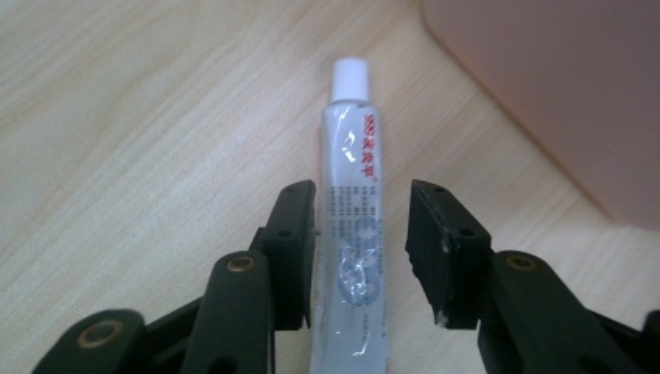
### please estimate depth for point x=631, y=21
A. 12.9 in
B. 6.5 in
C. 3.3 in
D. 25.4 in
C

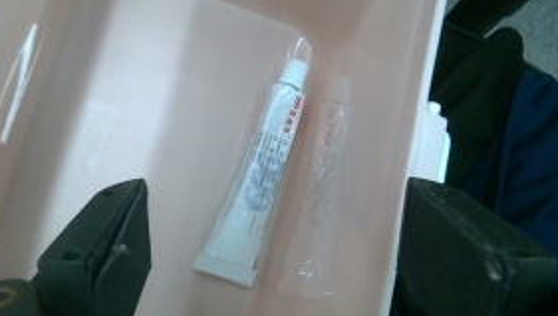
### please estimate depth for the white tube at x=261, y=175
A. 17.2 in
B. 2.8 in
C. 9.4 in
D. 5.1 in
C

